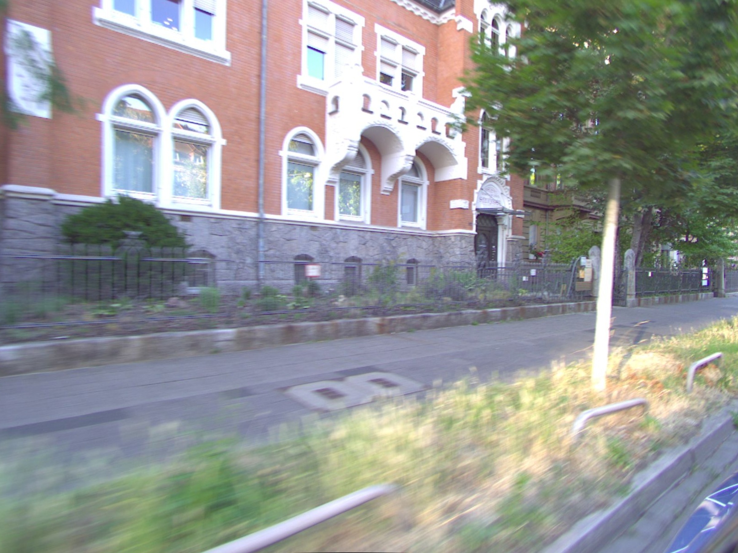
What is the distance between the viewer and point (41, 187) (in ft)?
29.9

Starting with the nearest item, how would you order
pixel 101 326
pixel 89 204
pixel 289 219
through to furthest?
pixel 101 326, pixel 89 204, pixel 289 219

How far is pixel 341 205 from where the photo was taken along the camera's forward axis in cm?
1576

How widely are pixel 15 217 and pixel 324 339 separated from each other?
22.4 ft

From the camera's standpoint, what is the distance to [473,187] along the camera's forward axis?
698 inches

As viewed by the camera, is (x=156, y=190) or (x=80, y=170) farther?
(x=156, y=190)

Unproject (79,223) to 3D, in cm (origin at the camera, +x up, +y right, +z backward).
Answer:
(97, -553, -855)

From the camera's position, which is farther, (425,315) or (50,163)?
(50,163)

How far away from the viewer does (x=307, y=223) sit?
14262 mm

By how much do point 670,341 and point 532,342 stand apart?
9.13 feet

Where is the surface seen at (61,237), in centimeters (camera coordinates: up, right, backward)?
(74, -605, -878)

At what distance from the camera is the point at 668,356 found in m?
7.44

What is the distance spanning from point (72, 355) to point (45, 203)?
18.7 feet

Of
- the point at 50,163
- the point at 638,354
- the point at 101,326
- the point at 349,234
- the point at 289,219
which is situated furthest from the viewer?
the point at 349,234

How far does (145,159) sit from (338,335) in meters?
7.56

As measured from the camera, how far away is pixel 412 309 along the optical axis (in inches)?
379

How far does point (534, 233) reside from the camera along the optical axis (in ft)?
77.2

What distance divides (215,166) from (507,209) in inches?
448

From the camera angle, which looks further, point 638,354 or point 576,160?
point 638,354

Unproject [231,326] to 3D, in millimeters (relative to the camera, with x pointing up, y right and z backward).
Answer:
(-699, -1971, -6508)

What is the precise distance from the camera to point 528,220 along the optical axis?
2271 centimetres

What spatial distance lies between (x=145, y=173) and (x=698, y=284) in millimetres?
24317

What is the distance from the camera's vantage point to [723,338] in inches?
351
